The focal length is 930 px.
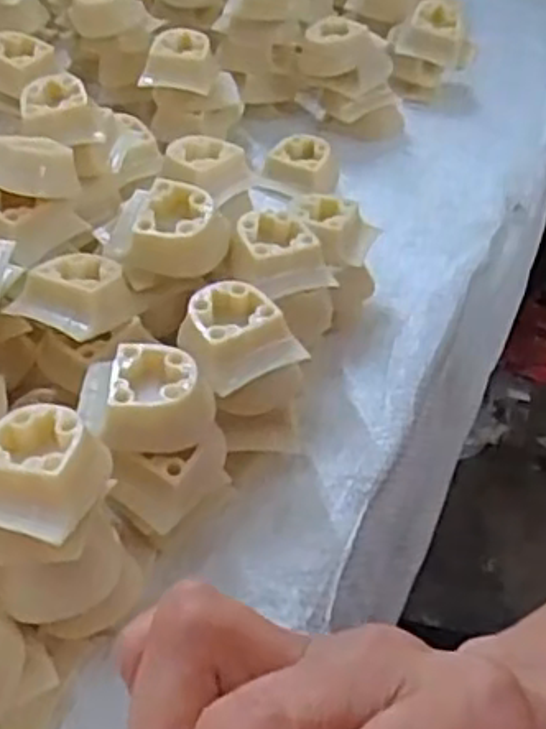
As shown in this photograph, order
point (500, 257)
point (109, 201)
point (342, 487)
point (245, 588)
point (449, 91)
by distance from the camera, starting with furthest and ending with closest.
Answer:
1. point (449, 91)
2. point (500, 257)
3. point (109, 201)
4. point (342, 487)
5. point (245, 588)

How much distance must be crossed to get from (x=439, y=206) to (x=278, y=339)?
0.661 feet

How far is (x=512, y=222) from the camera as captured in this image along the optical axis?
0.518m

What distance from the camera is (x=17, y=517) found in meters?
0.264

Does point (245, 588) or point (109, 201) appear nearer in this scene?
point (245, 588)

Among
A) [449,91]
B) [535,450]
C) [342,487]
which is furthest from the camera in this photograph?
[535,450]

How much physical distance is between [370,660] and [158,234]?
8.36 inches

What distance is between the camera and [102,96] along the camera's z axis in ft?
1.813

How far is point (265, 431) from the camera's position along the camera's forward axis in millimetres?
355

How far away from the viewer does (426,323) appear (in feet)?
1.424

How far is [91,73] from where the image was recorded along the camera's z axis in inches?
22.75

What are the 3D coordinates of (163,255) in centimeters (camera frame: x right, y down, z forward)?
(-4.4, -4.3, 36.7)

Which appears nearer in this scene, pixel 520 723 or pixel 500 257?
pixel 520 723

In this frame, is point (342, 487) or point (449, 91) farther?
point (449, 91)

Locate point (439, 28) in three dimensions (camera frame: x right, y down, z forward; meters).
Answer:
(0.103, -0.207, 0.567)

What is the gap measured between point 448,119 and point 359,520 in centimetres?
30.0

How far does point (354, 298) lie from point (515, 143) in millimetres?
203

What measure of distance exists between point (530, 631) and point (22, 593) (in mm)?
148

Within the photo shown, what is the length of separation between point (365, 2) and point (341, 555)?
393 mm

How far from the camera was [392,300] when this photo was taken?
44.4 cm

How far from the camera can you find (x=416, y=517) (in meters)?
0.422

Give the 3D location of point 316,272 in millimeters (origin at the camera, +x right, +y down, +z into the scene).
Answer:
(18, -38, 378)

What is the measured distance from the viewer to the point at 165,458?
313 mm
